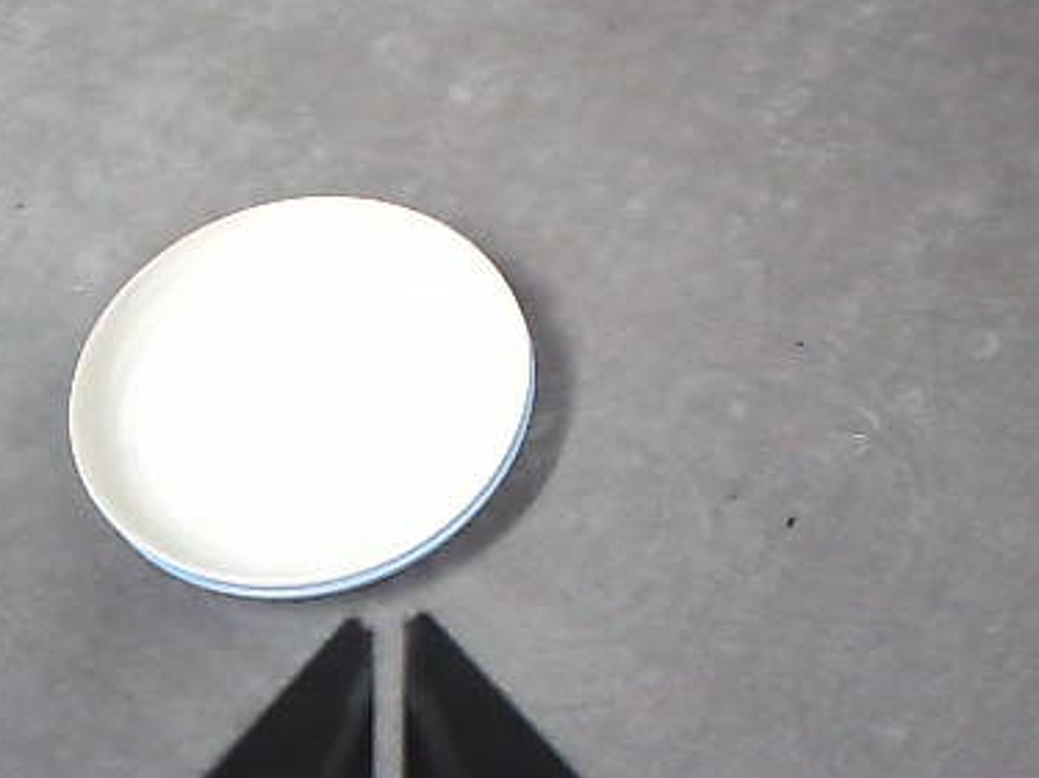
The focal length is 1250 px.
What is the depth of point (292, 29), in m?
0.718
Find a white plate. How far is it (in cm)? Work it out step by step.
Location: (300, 391)
Edges: (96, 500), (510, 293)
Size in pixels = √((510 − 96)² + (500 − 293)²) = 463 px
Actual size ≈ 20.0 cm
Distance from the camera = focal length × actual size / size in pixels = 1250 × 20.0 / 463 = 54.0 cm
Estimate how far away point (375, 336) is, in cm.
56.7
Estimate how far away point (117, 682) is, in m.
0.506
